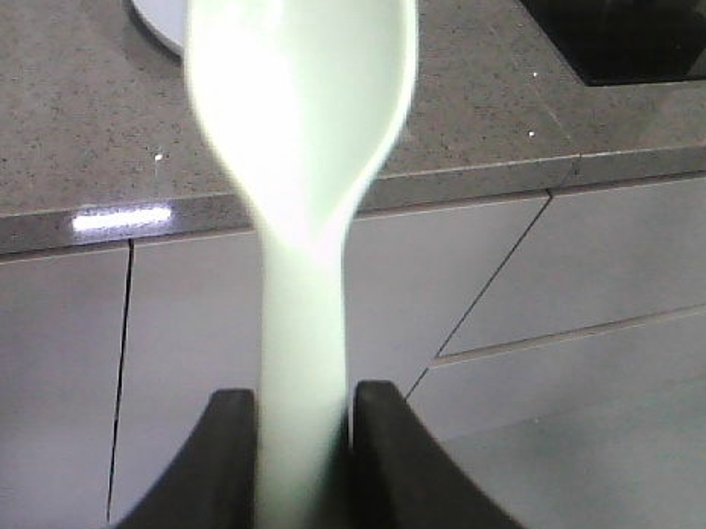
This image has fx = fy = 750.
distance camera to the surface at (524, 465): 144 cm
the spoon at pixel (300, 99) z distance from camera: 13 cm
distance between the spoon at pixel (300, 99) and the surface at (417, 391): 94 cm
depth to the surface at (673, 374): 144 cm
